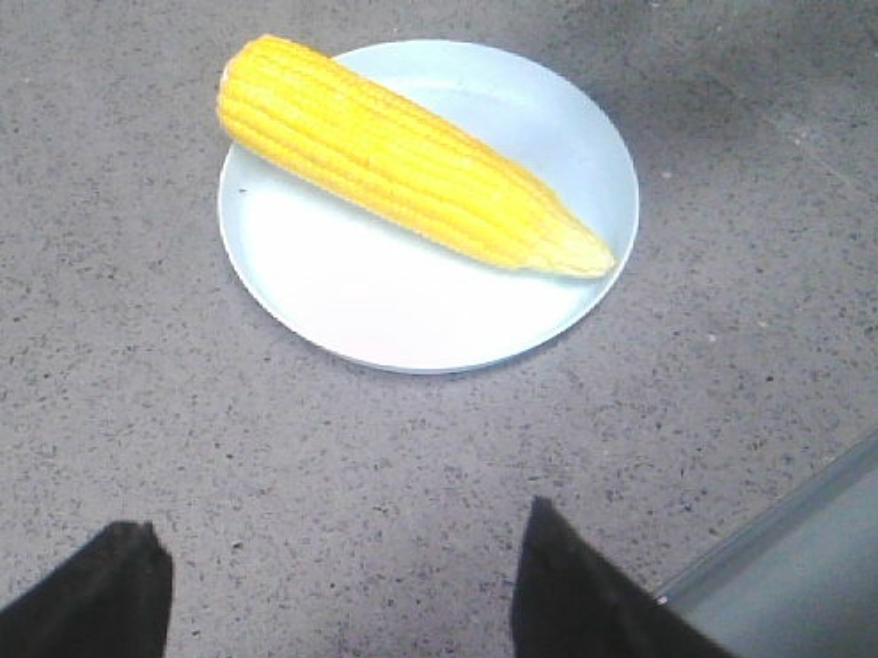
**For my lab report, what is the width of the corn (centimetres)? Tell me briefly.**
About 4.7 centimeters.

